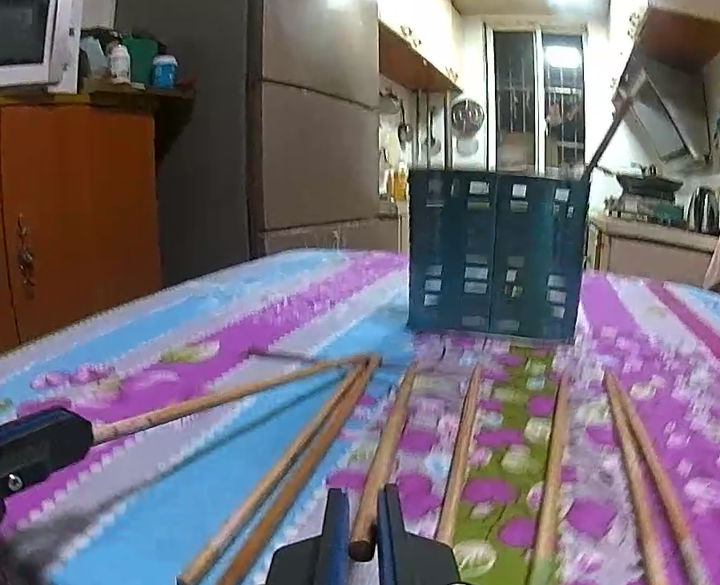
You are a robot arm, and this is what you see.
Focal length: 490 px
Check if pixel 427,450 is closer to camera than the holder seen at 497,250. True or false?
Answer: true
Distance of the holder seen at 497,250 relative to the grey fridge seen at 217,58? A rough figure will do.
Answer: 97 centimeters
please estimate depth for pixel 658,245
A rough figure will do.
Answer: Depth: 152 centimeters.
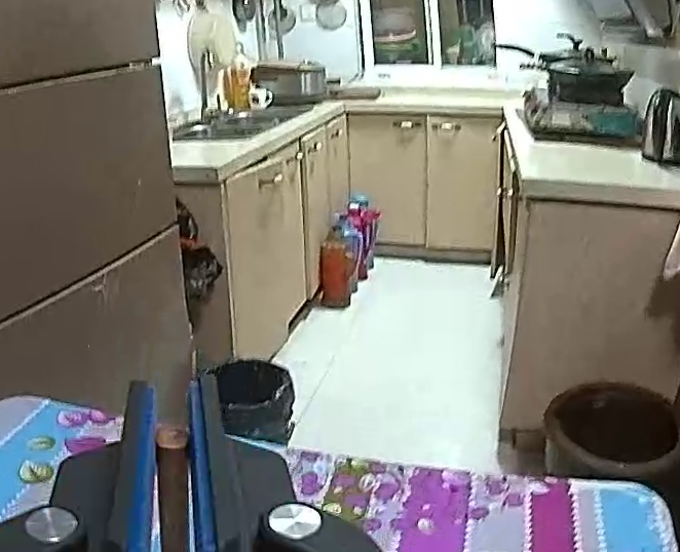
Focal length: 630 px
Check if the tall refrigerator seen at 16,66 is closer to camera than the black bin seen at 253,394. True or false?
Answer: true
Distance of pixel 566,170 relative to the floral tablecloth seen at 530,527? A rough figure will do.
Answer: 120 centimeters
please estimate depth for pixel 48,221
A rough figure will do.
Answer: Depth: 92 centimeters.
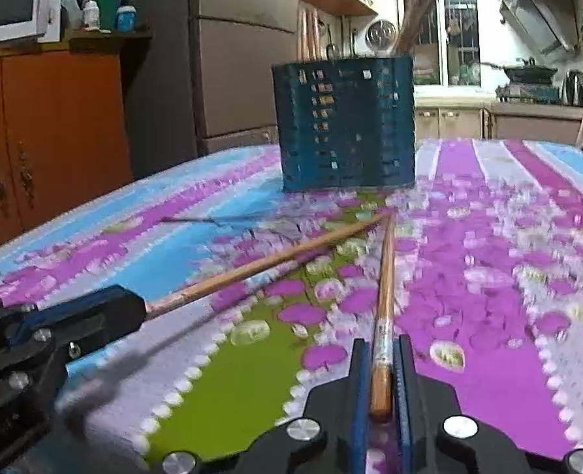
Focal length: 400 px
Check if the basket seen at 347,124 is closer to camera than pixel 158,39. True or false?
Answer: true
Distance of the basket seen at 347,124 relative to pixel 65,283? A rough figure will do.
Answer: 29 centimeters
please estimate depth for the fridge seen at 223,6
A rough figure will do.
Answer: Depth: 104 centimeters.
